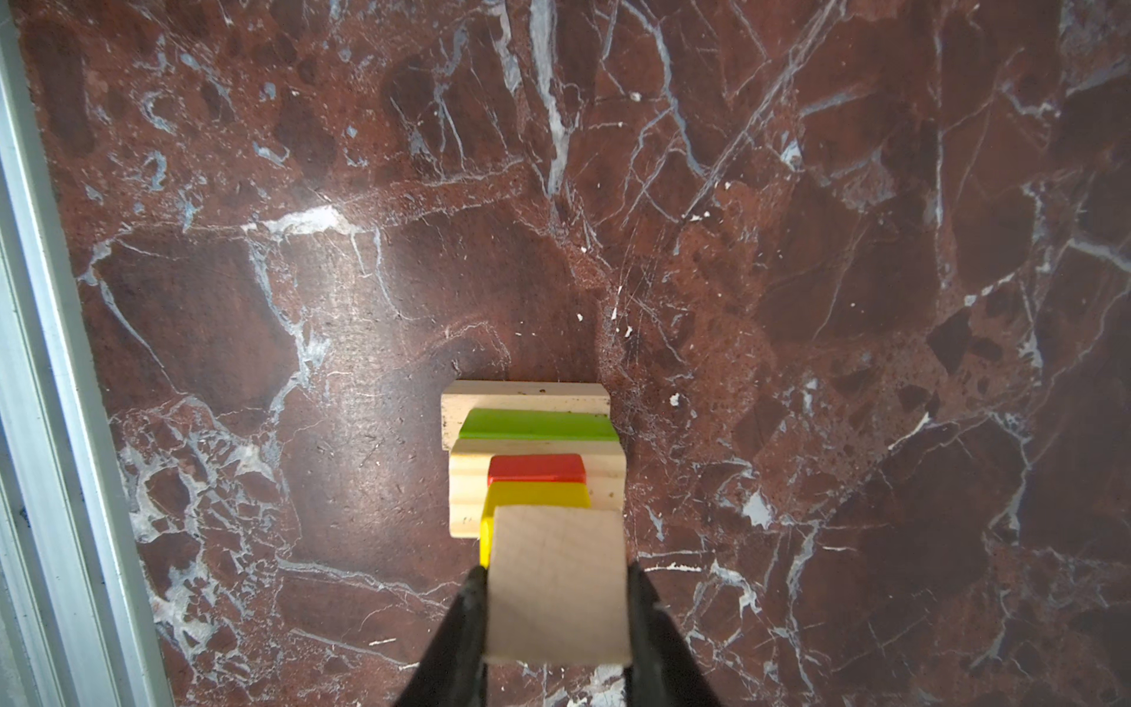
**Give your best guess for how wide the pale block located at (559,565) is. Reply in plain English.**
Close to 0.029 metres.

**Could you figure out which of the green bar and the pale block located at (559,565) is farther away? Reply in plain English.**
Looks like the green bar.

